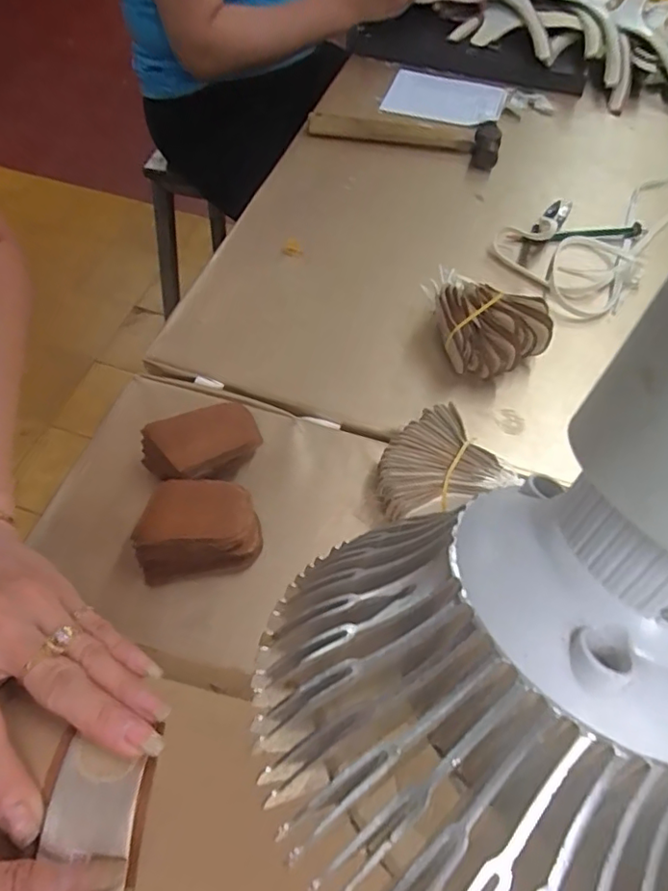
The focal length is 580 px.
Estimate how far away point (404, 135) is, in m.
0.645
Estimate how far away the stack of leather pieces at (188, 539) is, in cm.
37.7
